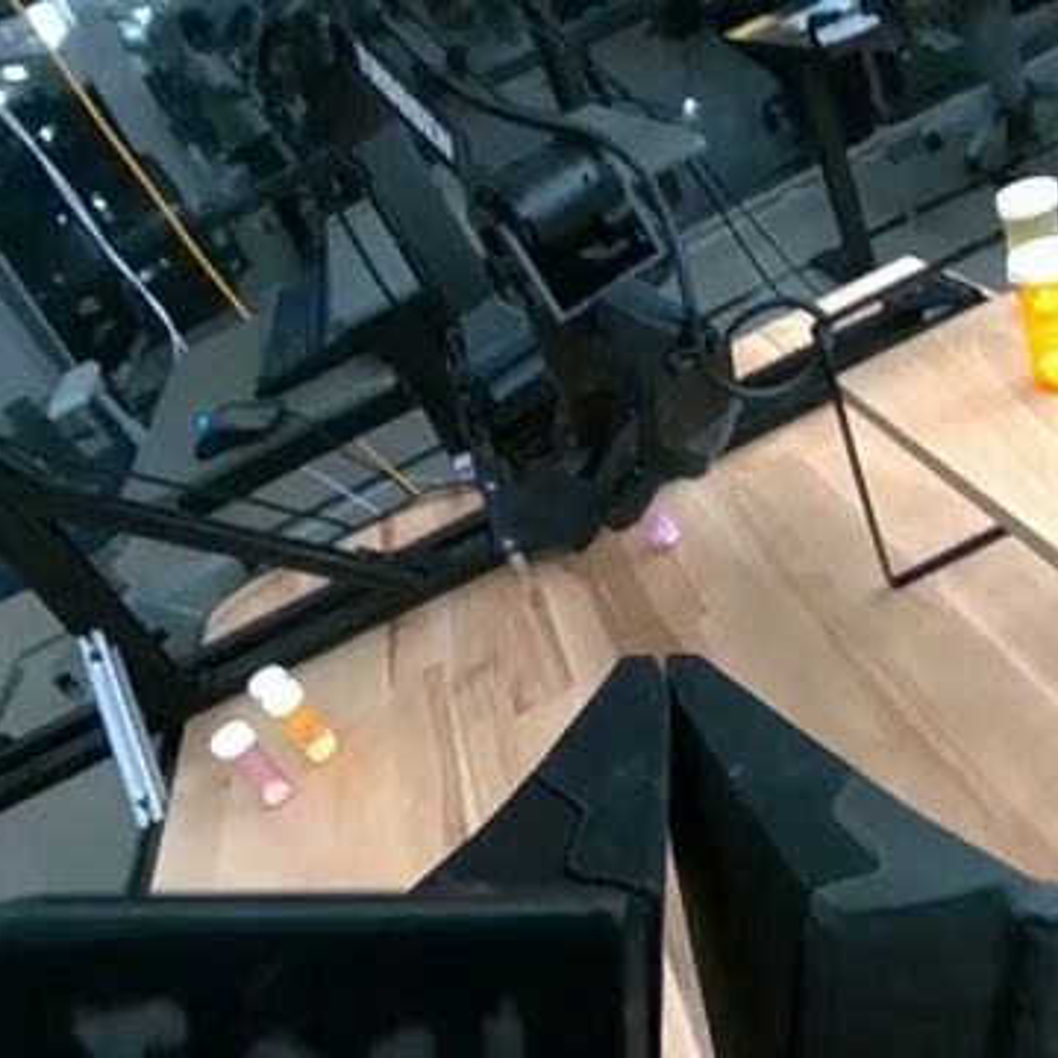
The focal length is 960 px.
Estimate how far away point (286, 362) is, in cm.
116.7
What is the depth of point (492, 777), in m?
0.586
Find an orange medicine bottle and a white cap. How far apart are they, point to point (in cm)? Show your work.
Orange medicine bottle: pixel (274, 686), depth ≈ 65.0 cm
White cap: pixel (1044, 263), depth ≈ 39.7 cm
Offset in the image plane ≈ 45.9 cm
Depth offset = 65.0 - 39.7 = 25.3 cm
Distance = sqrt(offset in the image plane^2 + depth offset^2) = sqrt(45.9^2 + 25.3^2) = 52.4 cm
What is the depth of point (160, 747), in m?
0.767
